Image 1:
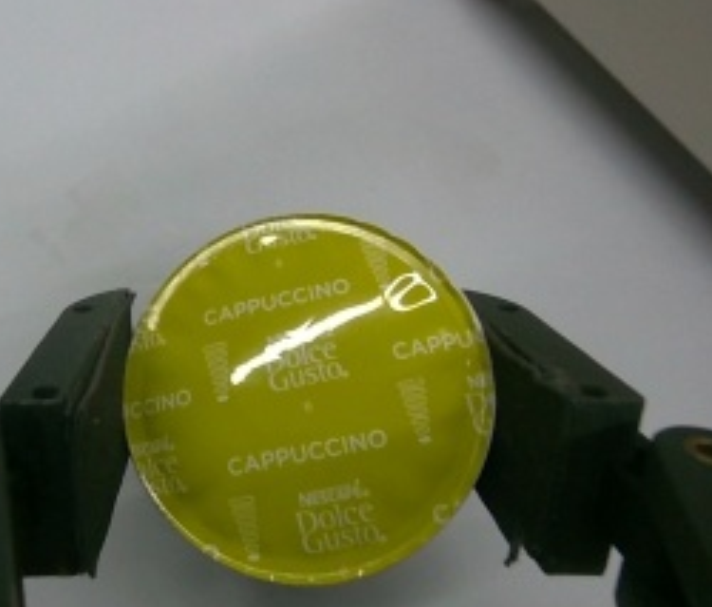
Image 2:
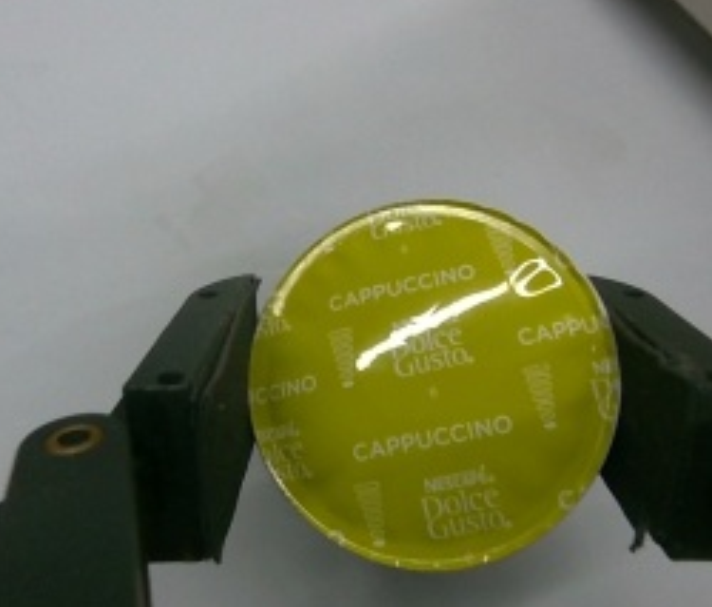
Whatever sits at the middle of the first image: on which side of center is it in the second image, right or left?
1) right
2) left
1

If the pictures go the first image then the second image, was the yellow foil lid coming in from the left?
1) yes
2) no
1

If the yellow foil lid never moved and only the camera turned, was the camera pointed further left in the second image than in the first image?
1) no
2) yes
2

